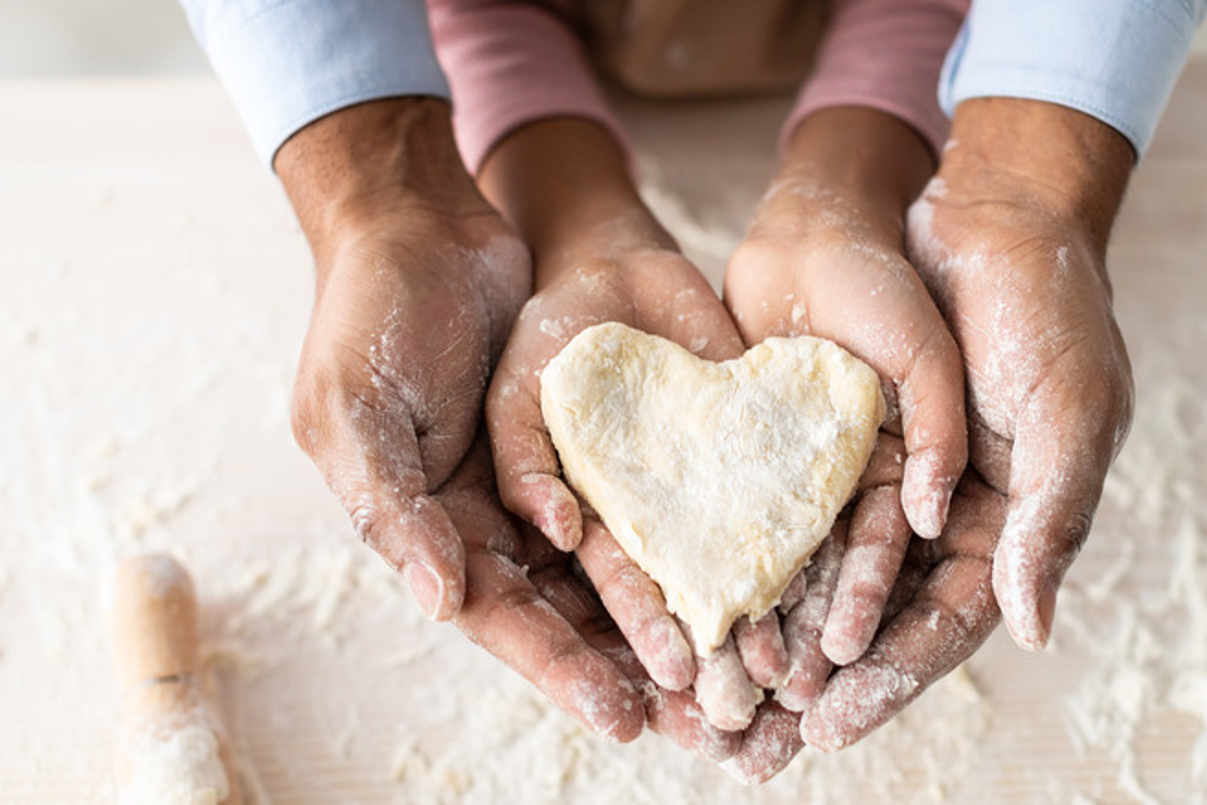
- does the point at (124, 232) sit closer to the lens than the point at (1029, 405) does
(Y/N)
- N
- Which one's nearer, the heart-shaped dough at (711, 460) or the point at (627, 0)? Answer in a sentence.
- Of the heart-shaped dough at (711, 460) and the point at (627, 0), the lower depth value goes to the heart-shaped dough at (711, 460).
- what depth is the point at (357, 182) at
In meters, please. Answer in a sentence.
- From where the picture was taken, the point at (357, 182) is about 0.619 meters away.
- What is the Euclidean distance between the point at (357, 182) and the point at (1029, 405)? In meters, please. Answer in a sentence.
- The Euclidean distance from the point at (357, 182) to the point at (1029, 405) measures 0.256 meters.
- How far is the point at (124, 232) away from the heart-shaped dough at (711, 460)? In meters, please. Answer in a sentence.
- Going straight from the point at (124, 232) to the heart-shaped dough at (711, 460) covers 0.356 meters.
